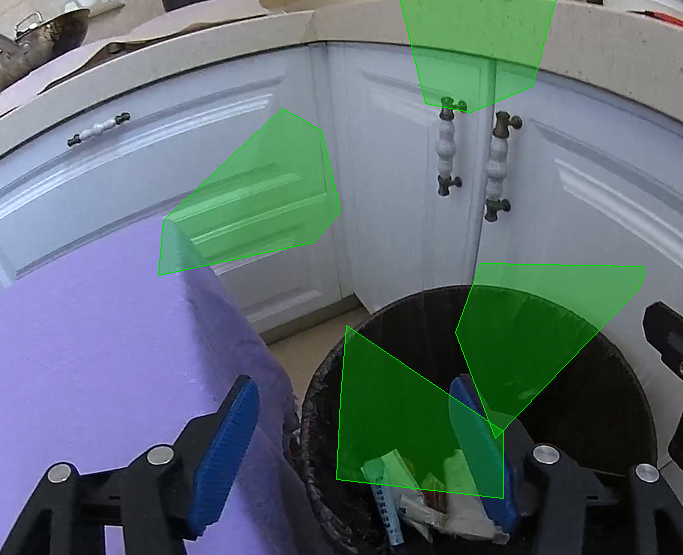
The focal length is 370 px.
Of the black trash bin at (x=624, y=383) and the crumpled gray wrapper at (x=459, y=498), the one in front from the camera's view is the black trash bin.
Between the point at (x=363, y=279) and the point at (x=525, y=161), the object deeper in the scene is the point at (x=363, y=279).
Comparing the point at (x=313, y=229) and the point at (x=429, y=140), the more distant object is the point at (x=313, y=229).
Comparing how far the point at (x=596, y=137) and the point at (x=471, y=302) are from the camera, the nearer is the point at (x=596, y=137).
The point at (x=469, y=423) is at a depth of 0.093 m.
